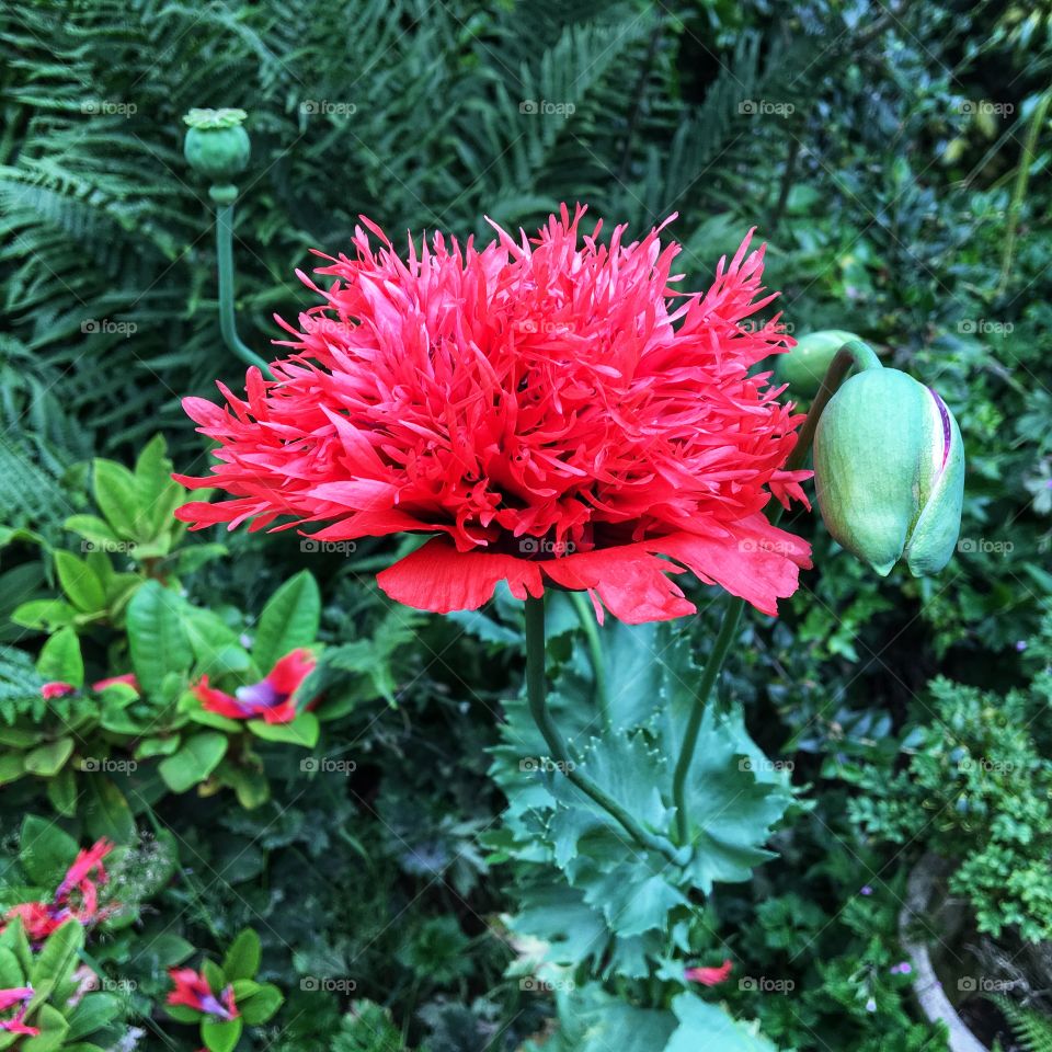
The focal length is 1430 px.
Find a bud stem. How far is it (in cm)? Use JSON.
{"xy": [733, 607], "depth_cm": 23.9}
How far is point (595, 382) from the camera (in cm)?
21.1
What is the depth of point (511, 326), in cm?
21.4
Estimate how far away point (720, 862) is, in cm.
29.4
